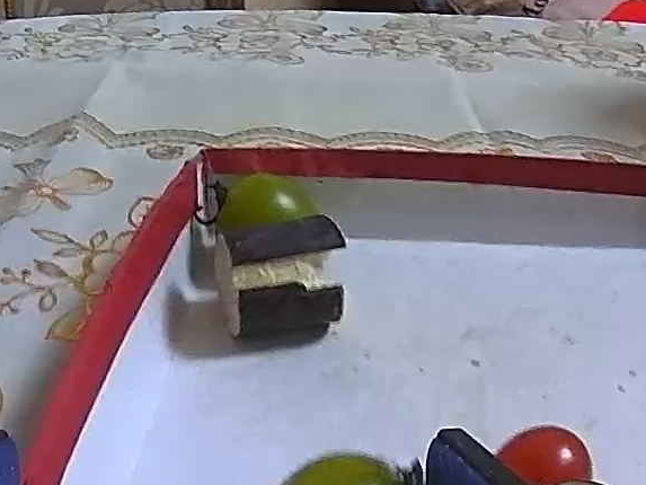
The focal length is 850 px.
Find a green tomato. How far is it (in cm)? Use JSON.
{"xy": [260, 196], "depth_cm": 28.3}
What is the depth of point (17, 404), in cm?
24.0
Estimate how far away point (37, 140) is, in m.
0.425
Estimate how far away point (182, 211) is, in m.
0.291
